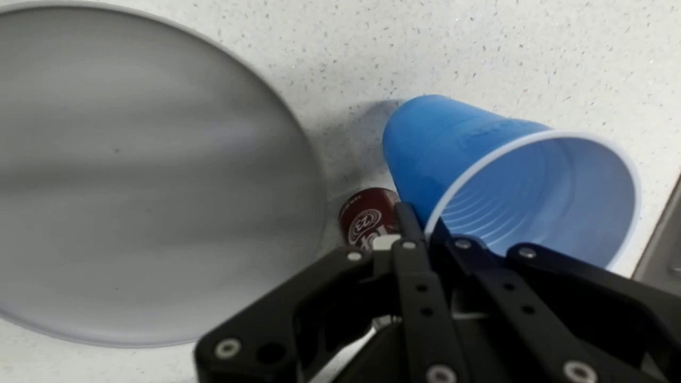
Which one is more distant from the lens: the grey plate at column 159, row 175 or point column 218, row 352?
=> grey plate at column 159, row 175
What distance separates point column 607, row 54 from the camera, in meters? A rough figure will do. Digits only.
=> 0.29
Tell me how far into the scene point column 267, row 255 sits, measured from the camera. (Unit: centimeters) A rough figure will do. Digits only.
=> 31
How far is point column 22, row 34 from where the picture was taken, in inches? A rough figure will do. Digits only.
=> 8
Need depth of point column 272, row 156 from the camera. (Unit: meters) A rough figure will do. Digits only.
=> 0.27
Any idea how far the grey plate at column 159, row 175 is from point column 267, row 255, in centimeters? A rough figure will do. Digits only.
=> 10
